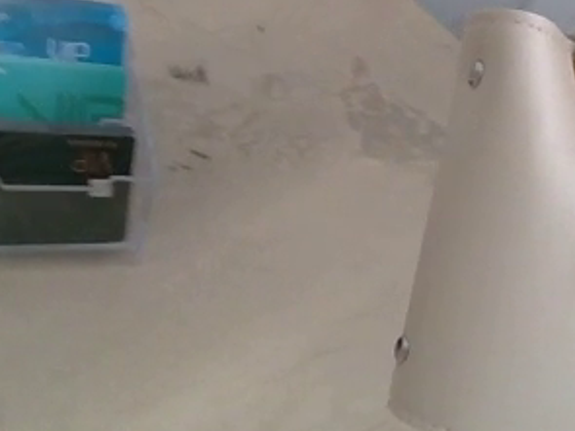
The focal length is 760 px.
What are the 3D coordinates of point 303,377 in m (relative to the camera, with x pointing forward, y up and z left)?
(0.400, -0.081, -0.007)

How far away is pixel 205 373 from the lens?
0.38m

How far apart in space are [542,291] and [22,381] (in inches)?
9.18

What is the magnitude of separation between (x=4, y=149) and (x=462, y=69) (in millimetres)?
227

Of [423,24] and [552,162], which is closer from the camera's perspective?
[552,162]

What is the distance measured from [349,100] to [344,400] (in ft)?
0.83

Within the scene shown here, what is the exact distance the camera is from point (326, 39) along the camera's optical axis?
61.8cm

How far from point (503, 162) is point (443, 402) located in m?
0.06

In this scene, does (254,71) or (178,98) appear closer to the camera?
(178,98)

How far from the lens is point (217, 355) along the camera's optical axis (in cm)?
38.5

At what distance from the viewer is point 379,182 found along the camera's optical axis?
53.1 centimetres

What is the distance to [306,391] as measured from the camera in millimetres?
397

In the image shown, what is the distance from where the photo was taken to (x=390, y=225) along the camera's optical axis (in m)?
0.51

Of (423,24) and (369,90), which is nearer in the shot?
(369,90)

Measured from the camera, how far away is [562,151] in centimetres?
18.2

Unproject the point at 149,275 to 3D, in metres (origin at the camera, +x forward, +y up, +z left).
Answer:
(0.395, -0.030, 0.072)

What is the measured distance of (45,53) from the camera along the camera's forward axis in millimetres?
381

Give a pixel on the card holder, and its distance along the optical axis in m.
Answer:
(558,242), 0.183 m
